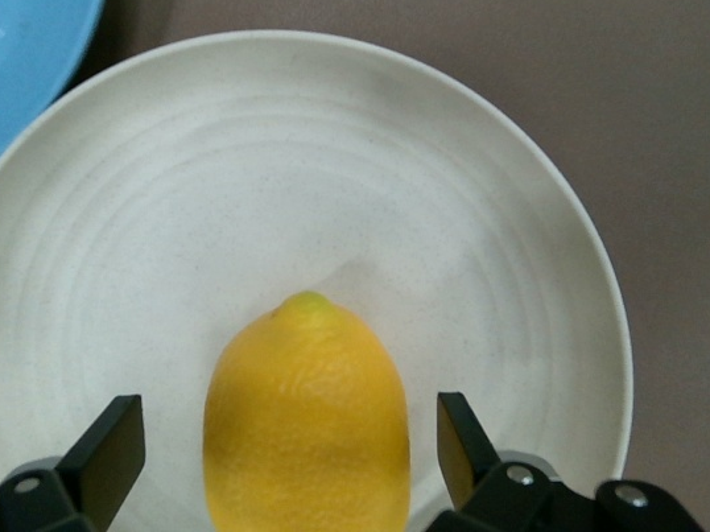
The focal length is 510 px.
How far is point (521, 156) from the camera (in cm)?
15.3
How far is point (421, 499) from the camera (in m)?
0.175
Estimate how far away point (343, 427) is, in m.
0.132
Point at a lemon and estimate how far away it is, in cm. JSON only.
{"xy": [308, 425], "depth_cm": 13.1}
